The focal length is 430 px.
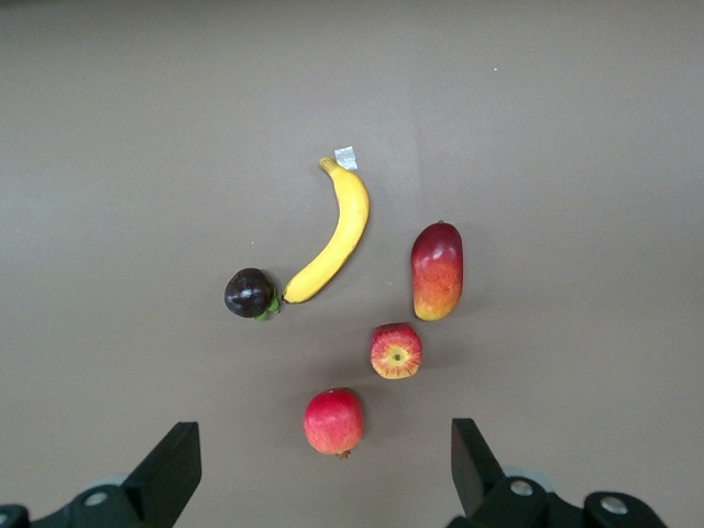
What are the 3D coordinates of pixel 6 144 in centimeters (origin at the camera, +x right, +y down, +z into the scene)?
(-46.4, -16.5, 56.2)

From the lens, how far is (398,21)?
1.704ft

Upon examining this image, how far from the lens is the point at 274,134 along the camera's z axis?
544mm

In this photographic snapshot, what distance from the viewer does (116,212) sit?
0.566 m

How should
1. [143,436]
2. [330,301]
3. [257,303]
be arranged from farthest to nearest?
[143,436] > [330,301] > [257,303]

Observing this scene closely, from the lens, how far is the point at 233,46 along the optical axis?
533mm

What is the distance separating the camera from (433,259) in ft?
1.623

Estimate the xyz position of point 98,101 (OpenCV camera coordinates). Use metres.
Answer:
(-0.334, -0.217, 0.549)

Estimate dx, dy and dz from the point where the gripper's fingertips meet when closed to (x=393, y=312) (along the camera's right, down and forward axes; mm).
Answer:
(60, -4, 401)

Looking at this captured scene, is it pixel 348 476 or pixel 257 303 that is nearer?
pixel 257 303

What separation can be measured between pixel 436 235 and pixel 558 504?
1.345 ft

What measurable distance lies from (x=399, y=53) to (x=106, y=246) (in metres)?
0.461

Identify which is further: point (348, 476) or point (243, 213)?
point (348, 476)

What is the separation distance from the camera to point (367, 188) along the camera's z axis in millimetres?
547

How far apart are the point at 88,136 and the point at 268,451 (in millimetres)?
490

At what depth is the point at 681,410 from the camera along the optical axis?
1.838 ft

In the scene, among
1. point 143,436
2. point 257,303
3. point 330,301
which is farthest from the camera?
point 143,436

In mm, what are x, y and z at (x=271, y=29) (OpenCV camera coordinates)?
(-105, -299, 528)

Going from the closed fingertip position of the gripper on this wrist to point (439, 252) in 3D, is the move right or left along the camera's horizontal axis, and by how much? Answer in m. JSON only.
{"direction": "right", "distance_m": 0.107}

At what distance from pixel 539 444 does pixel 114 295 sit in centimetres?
61.5

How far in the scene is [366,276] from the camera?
22.08 inches

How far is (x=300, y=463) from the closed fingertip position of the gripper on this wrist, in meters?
0.487

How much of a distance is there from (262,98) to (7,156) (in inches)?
13.92

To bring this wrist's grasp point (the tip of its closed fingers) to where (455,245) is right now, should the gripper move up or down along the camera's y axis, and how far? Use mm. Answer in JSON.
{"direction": "up", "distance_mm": 89}

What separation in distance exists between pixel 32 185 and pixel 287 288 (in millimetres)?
376

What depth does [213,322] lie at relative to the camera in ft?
1.898

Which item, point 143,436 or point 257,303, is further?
point 143,436
